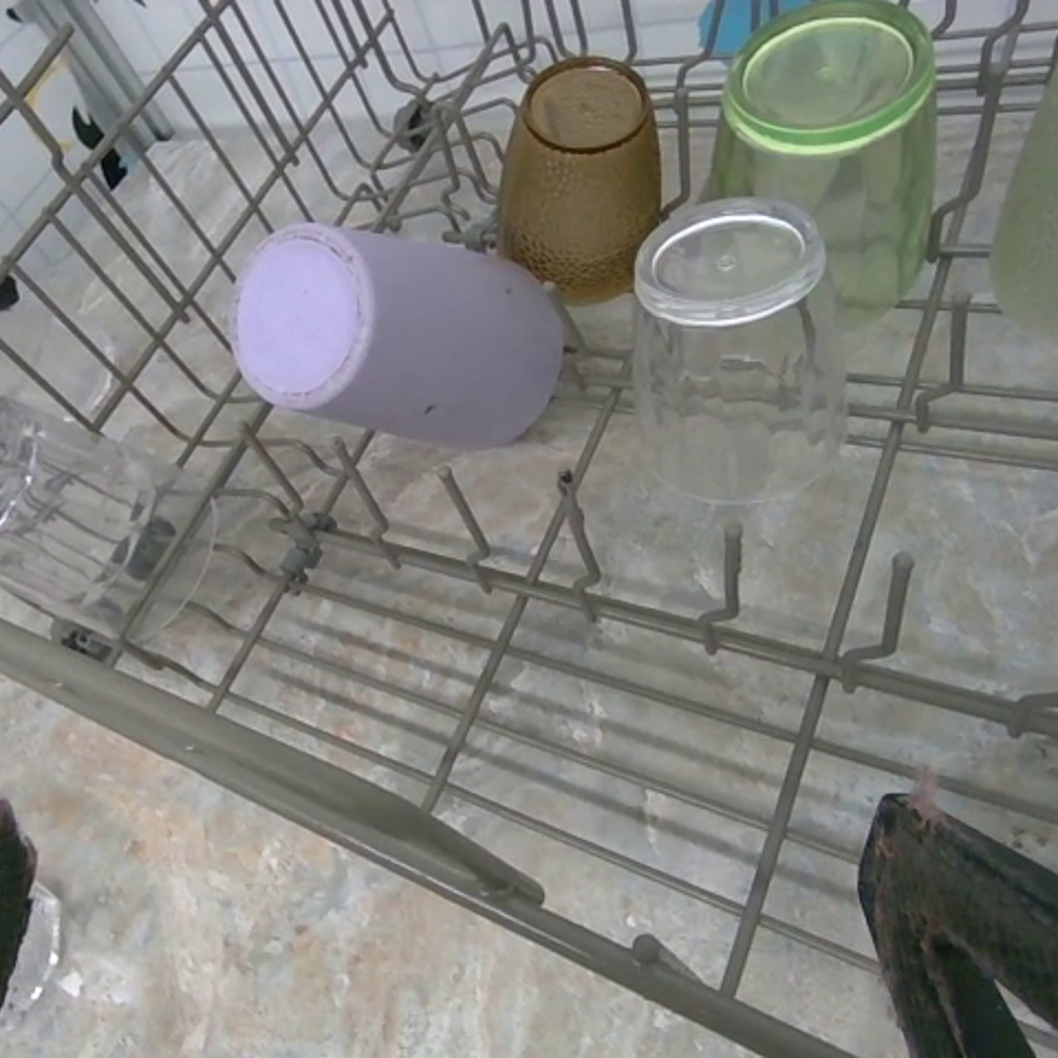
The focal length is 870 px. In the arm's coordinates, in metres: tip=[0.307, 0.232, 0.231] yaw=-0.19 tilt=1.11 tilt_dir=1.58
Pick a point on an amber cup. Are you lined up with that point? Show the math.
Amber cup: pixel (583, 179)
Going straight down, the gripper lands at: (706, 1038)
Error right in the picture ~ 0.017 m, ignoring height (the point only appears left of the landing spot because of the viewpoint)
Error up in the picture ~ 0.275 m
Picture right, in the arm's axes = (cos(yaw), sin(yaw)) = (cos(-0.19), sin(-0.19)) = (0.982, -0.189)
Picture up, in the arm's axes = (-sin(yaw), cos(yaw)) = (0.189, 0.982)
Move = error right * picture right + error up * picture up = 0.017 * (0.982, -0.189) + 0.275 * (0.189, 0.982) = (0.069, 0.267) m
Goal = tip + move = (0.307, 0.232) + (0.069, 0.267) = (0.376, 0.499) m
Length of the move = sqrt(0.069**2 + 0.267**2) = 0.276 m
Lined up (within 0.02 m)? 0.276 >= 0.02, so no
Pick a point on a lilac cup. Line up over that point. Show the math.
Lilac cup: pixel (406, 331)
Going straight down, the gripper lands at: (706, 1038)
Error right in the picture ~ -0.045 m
Error up in the picture ~ 0.191 m
Picture right, in the arm's axes = (cos(yaw), sin(yaw)) = (cos(-0.19), sin(-0.19)) = (0.982, -0.189)
Picture up, in the arm's axes = (-sin(yaw), cos(yaw)) = (0.189, 0.982)
Move = error right * picture right + error up * picture up = -0.045 * (0.982, -0.189) + 0.191 * (0.189, 0.982) = (-0.008, 0.196) m
Goal = tip + move = (0.307, 0.232) + (-0.008, 0.196) = (0.299, 0.428) m
Length of the move = sqrt((-0.008)**2 + 0.196**2) = 0.196 m
Already lined up (within 0.02 m)? 0.196 >= 0.02, so no
